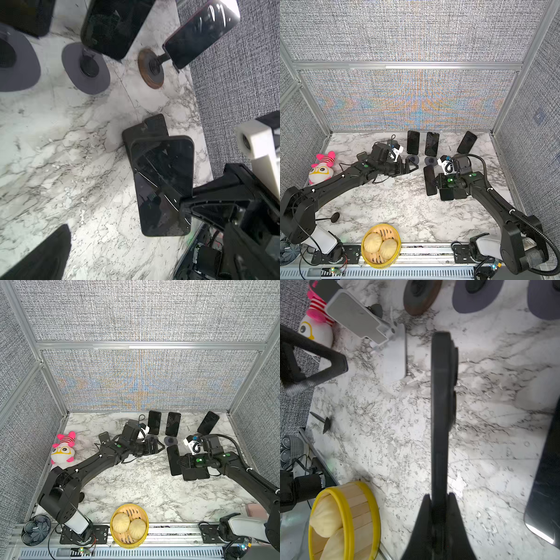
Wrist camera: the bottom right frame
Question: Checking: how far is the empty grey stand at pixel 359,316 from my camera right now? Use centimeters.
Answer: 26.4cm.

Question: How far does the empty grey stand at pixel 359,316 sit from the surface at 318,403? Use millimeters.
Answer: 423mm.

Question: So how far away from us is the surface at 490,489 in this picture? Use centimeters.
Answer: 19.3cm.

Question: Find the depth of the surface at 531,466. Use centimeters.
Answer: 16.5cm.

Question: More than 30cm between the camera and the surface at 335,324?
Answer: Yep.

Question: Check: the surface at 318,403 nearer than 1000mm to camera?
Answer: Yep.

